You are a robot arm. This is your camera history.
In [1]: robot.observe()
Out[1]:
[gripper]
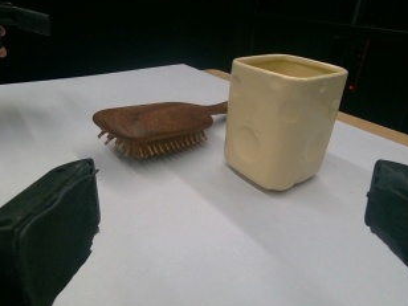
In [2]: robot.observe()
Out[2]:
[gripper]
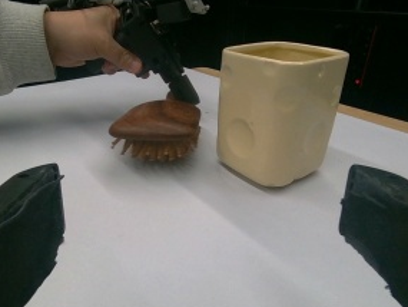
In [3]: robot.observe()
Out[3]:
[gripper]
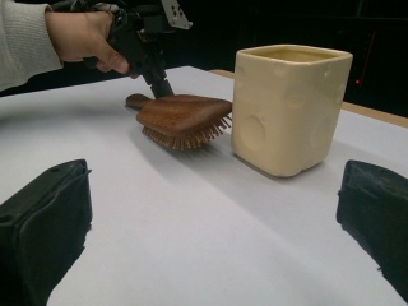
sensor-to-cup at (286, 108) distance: 23.1 cm
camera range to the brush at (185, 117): 28.7 cm
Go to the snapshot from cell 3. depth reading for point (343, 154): 31.5 cm
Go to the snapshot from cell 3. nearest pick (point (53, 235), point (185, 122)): point (53, 235)
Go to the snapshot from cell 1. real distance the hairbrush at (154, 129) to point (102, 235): 11.0 cm
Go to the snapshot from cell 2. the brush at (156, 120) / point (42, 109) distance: 25.3 cm
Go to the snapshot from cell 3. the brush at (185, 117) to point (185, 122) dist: 0.8 cm
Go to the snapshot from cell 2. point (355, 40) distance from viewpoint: 178.7 cm
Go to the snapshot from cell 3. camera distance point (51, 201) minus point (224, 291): -10.3 cm
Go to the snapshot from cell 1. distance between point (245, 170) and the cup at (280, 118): 6.9 cm
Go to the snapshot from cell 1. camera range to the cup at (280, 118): 22.9 cm
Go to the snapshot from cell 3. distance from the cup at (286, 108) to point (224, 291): 14.6 cm
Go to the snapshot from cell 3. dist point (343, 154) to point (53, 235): 31.5 cm
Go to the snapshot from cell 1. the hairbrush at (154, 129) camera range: 28.1 cm
